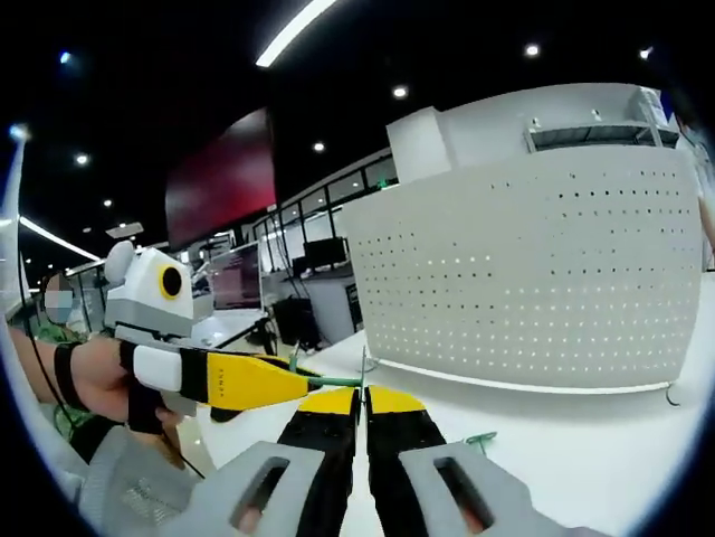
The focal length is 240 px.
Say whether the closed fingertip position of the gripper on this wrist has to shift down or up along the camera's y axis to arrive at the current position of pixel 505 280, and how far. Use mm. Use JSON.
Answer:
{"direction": "up", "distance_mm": 50}

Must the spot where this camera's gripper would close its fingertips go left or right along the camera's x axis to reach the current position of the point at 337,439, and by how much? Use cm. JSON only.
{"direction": "left", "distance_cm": 1.9}

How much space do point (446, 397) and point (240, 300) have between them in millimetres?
717

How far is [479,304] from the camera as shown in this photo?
34.5 centimetres

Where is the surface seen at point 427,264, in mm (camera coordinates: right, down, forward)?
(114, -21, 397)

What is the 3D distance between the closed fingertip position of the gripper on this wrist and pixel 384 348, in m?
0.41

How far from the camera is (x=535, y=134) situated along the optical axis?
1.35 metres

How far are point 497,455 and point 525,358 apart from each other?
0.17 metres

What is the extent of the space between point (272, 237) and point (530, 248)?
19.583ft

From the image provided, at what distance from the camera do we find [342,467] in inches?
2.00

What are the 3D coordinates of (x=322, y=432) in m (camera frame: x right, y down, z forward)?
(-0.013, 0.051, 0.065)

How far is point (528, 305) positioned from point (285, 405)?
475mm

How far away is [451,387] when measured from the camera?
0.38m

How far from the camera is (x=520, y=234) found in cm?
27.6

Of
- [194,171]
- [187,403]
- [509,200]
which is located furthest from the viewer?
[194,171]

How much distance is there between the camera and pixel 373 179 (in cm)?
386.0

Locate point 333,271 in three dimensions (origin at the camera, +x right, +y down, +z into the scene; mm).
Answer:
(-341, -70, 2905)

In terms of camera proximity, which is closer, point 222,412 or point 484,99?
point 222,412

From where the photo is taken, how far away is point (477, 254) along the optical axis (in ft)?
1.08

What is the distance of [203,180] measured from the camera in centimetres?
63.7

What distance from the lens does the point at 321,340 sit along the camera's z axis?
8.570 ft

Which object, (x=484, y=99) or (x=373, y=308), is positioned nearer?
(x=373, y=308)

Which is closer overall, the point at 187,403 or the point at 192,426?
the point at 187,403

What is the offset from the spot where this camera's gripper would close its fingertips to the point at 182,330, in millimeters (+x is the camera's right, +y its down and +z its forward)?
(-157, -12, 21)

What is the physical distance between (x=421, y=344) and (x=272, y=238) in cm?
579.2

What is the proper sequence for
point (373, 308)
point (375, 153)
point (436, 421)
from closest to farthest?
point (436, 421) → point (373, 308) → point (375, 153)

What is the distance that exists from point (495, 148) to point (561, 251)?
8.689ft
